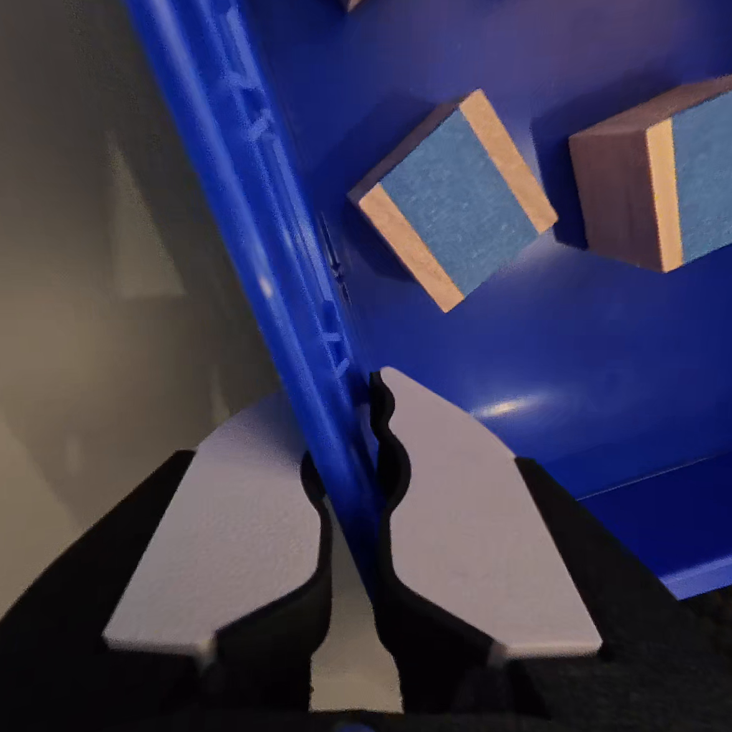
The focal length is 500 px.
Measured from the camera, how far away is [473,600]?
0.220 ft

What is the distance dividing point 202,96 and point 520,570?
8.2 centimetres

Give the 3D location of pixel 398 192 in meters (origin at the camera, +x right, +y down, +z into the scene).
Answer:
(0.008, -0.042, 0.127)

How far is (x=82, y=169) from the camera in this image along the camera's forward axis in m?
0.154

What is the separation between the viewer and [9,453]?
0.182 meters

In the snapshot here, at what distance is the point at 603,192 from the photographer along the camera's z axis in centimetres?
15.3

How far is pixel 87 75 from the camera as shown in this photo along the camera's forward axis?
0.147 m

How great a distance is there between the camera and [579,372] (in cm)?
19.5

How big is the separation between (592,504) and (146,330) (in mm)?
194

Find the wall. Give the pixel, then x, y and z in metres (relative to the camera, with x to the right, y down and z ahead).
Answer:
(193,87), at (-0.024, -0.038, 0.073)

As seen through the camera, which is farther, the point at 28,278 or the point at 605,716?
the point at 28,278

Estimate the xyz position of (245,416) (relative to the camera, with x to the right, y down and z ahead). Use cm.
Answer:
(-2.5, 1.1, 10.5)

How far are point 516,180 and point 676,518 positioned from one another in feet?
0.506

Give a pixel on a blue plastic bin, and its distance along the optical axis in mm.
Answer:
[572,375], 196 mm

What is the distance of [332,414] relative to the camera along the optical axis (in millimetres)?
94

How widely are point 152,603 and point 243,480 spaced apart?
0.026 meters

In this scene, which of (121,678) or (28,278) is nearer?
(121,678)

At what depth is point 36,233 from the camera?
0.521 feet
